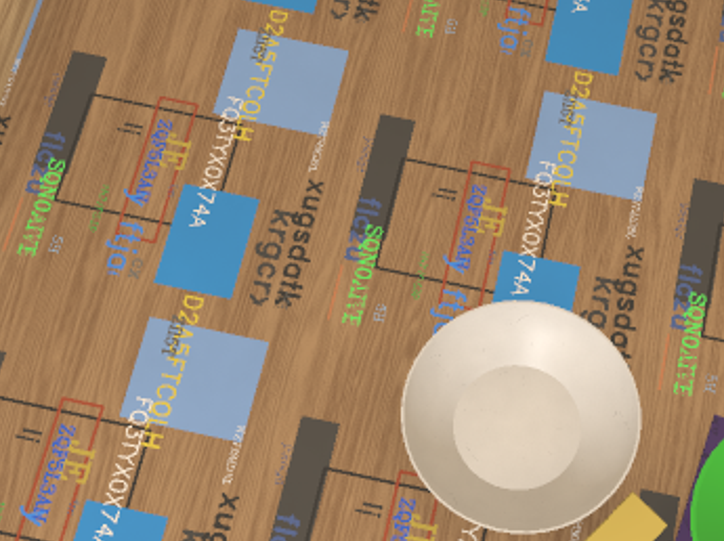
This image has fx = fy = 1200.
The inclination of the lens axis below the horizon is 69°.
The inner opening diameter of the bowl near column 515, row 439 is 13.9 centimetres.
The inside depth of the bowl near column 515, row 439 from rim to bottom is 3.3 centimetres.
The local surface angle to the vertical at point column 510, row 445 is 90°.
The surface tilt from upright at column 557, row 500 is 47°.
